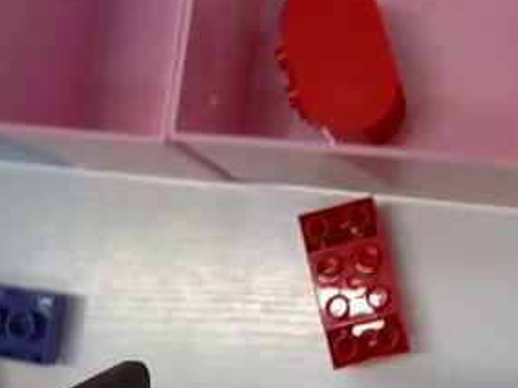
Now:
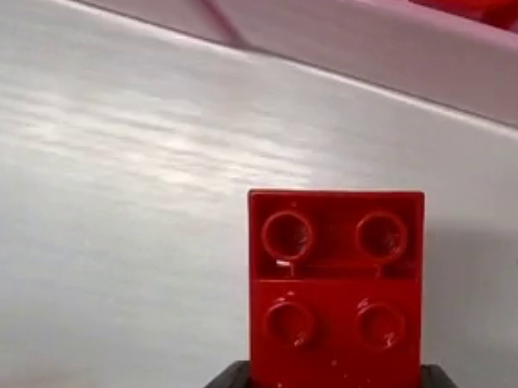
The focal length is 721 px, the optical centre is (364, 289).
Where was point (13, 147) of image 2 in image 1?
[105, 269]
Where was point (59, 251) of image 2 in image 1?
[141, 329]
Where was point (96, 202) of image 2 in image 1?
[160, 294]
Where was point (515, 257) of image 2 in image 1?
[429, 279]
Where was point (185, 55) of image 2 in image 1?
[202, 193]
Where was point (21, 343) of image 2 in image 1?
out of view
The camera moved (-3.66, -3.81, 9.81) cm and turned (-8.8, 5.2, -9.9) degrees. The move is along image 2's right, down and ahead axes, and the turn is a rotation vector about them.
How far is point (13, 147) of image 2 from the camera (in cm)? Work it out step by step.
In image 1: (105, 269)
Lens distortion: small
With the camera's turn undone = (105, 269) rotated by (8.8, -5.2, 9.9) degrees = (40, 101)
Parallax in y = 101 - 147 = -46 px
Pixels from centre = 101 - 289 = -188 px
Depth = (focal length * move down - pixels from centre * move ahead) / parallax = (721 * (-3.81) - (-188) * 9.81) / (-46) = (-2747.01 - (-1844.28)) / (-46) = -902.73 / (-46) = 19.6 cm
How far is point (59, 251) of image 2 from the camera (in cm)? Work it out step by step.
In image 1: (141, 329)
Lens distortion: small
With the camera's turn undone = (141, 329) rotated by (8.8, -5.2, 9.9) degrees = (71, 171)
Parallax in y = 171 - 251 = -80 px
Pixels from centre = 171 - 289 = -118 px
Depth = (focal length * move down - pixels from centre * move ahead) / parallax = (721 * (-3.81) - (-118) * 9.81) / (-80) = (-2747.01 - (-1157.58)) / (-80) = -1589.43 / (-80) = 19.9 cm
